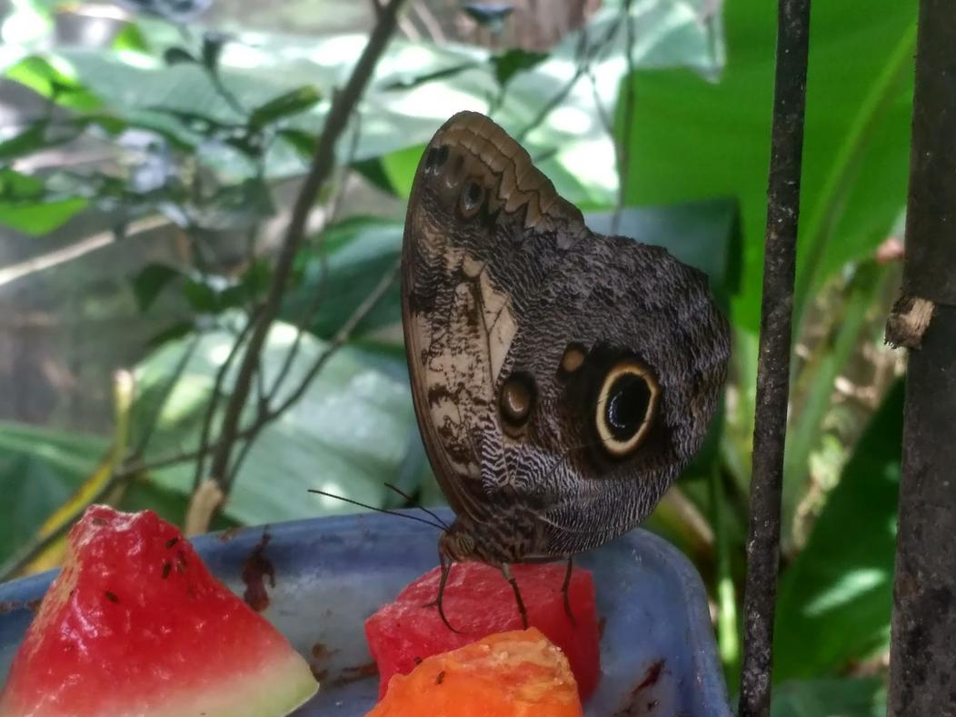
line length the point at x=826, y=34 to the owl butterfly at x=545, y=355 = 17.2 centimeters
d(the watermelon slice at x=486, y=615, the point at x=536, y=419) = 4.0 centimeters
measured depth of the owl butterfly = 30.1 centimeters
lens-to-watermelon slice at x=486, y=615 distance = 28.9 centimeters
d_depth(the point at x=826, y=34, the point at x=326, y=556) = 11.4 centimeters
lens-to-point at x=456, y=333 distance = 30.6 centimeters
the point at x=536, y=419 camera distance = 30.5 centimeters
